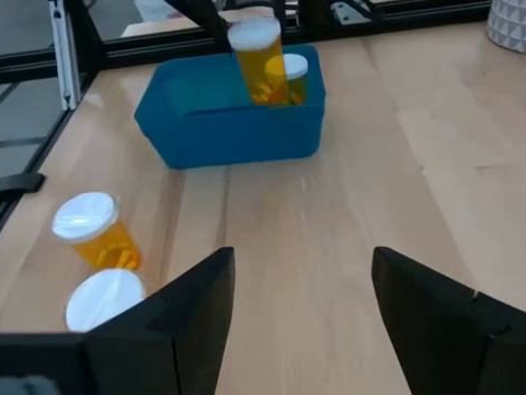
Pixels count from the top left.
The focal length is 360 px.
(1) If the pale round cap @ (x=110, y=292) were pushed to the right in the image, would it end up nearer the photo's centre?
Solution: yes
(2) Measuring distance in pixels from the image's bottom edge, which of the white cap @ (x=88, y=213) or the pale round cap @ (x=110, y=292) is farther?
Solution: the white cap
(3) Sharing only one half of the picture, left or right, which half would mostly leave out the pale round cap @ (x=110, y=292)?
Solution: right
